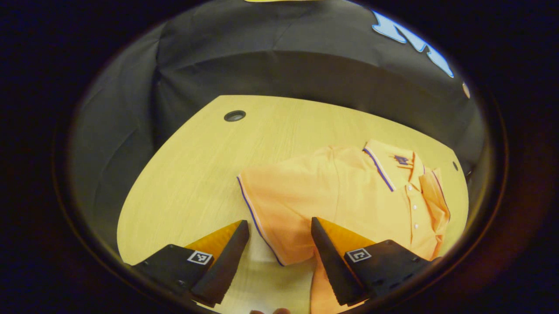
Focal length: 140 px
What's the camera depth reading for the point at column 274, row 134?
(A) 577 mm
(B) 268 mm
B
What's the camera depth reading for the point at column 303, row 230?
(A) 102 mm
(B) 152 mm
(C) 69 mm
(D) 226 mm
B
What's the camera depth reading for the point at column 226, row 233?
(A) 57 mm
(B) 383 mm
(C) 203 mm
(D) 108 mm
D
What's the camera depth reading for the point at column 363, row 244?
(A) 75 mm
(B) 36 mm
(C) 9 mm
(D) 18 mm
A
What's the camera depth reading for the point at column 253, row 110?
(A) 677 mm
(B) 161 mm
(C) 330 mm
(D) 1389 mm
C
